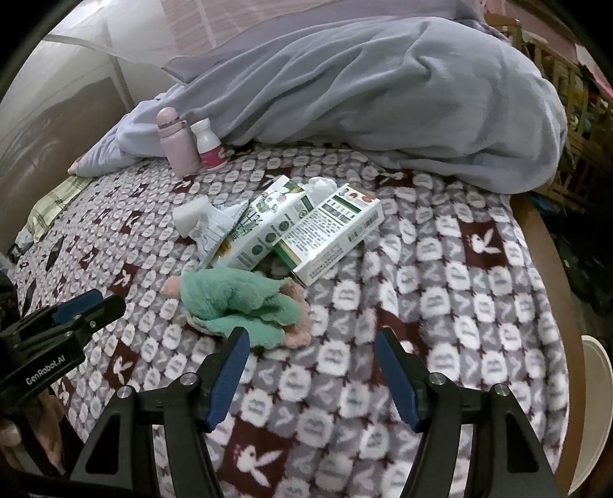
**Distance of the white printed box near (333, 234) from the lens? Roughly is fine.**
The camera is separated from the white printed box near (333, 234) by 20 cm.

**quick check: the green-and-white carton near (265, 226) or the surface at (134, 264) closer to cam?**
Comparing the green-and-white carton near (265, 226) with the surface at (134, 264), the nearer to the camera is the green-and-white carton near (265, 226).

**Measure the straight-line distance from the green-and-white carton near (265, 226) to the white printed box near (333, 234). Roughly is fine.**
Measured point to point, the green-and-white carton near (265, 226) and the white printed box near (333, 234) are 6 cm apart.

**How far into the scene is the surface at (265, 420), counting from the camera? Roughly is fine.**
The camera sees the surface at (265, 420) at a depth of 15 cm.

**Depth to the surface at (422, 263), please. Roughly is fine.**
The distance between the lens and the surface at (422, 263) is 19 cm.

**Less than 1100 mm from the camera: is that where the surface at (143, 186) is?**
Yes

